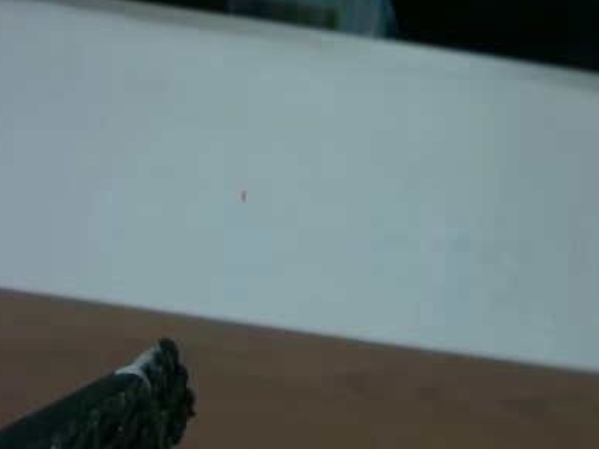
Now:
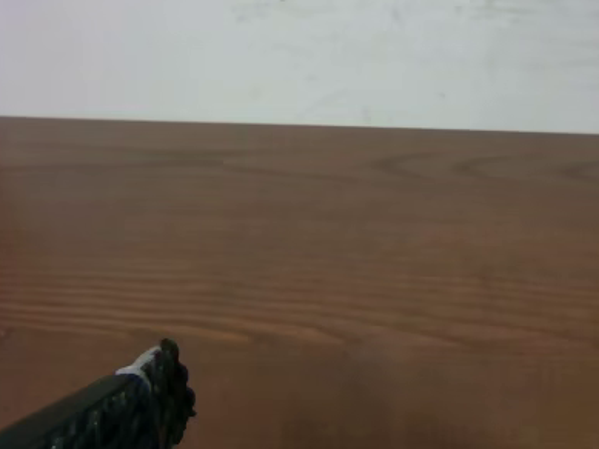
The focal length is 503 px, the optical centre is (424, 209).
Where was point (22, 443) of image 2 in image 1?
on the gripper
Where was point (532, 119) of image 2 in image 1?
[497, 344]
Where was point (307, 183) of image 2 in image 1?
[278, 394]
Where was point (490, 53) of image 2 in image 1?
[463, 282]
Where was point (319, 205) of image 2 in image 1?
[287, 421]
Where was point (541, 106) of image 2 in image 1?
[506, 334]
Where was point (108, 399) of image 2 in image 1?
on the gripper
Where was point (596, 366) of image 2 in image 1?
out of view
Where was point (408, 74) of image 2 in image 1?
[388, 293]
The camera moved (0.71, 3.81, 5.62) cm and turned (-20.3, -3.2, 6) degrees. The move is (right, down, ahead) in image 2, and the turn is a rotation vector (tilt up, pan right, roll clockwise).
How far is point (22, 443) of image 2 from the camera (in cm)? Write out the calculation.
Same point in image 1: it moves with the camera, so can't triangulate
Depth ≈ 6.3 cm
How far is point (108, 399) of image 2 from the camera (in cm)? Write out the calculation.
Same point in image 1: it moves with the camera, so can't triangulate
Depth ≈ 7.7 cm
